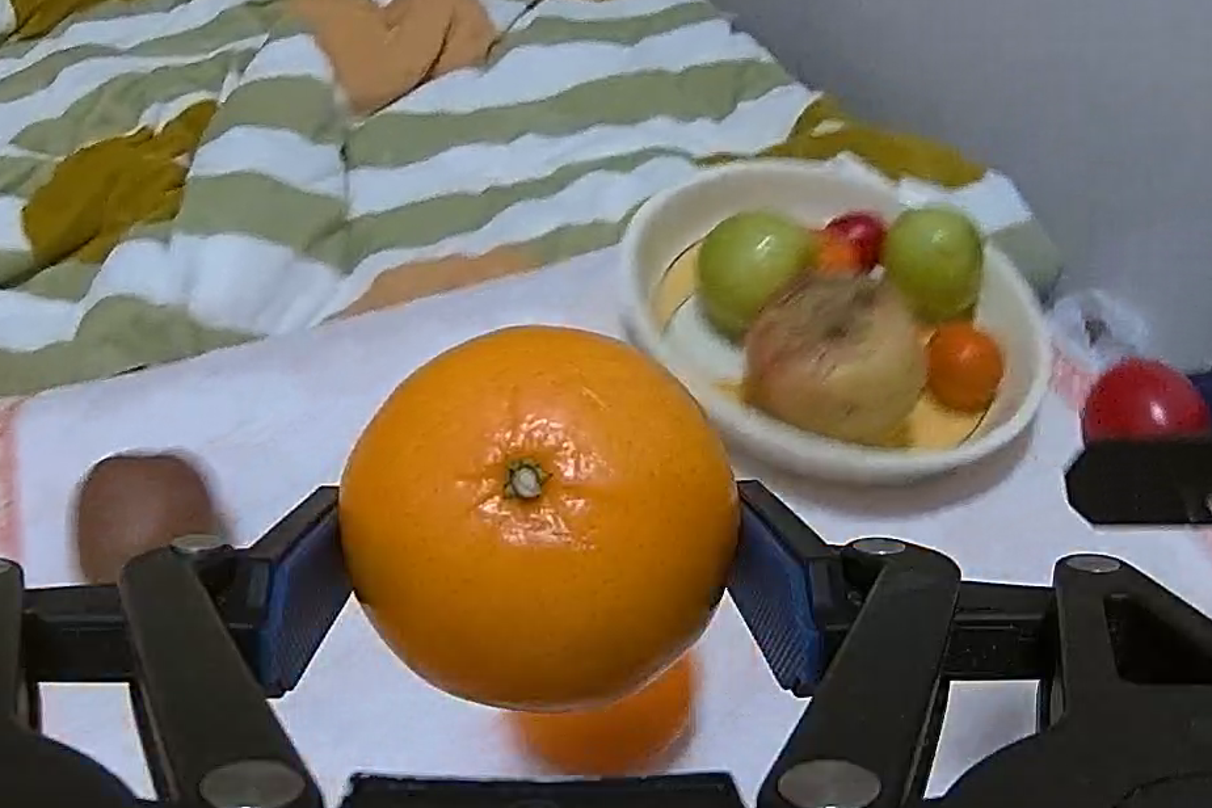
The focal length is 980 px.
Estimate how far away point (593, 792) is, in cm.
6.3
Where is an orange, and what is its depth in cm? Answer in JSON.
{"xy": [539, 514], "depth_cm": 11.8}
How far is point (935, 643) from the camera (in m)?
0.08
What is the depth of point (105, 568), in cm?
28.6
